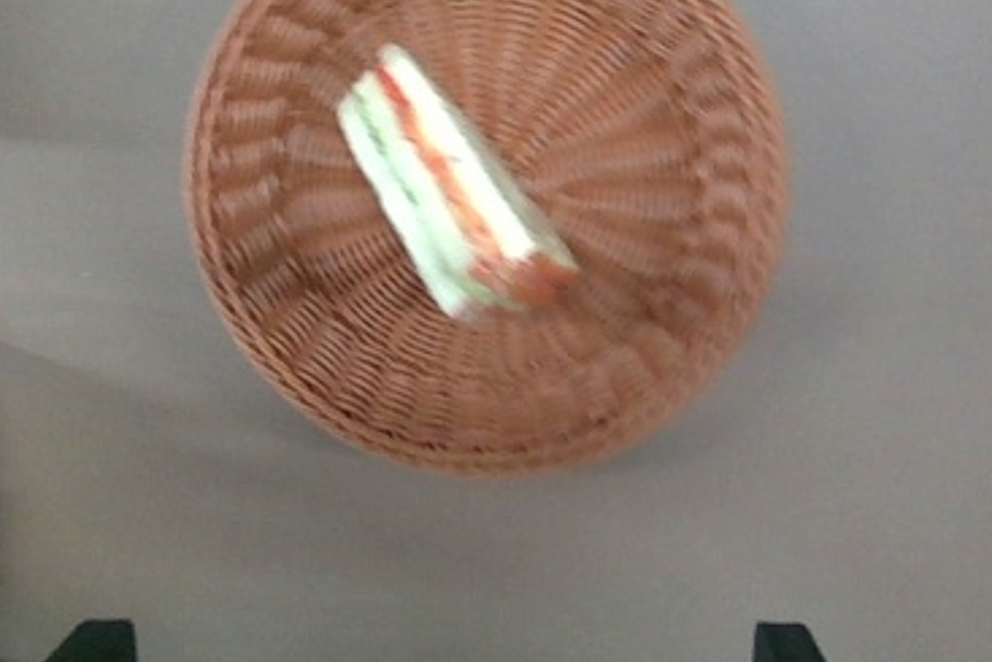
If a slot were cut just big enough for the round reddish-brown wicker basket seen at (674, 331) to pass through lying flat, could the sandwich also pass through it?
Yes.
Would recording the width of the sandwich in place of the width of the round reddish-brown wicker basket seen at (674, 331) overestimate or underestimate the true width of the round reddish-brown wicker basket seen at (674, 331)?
Underestimate.
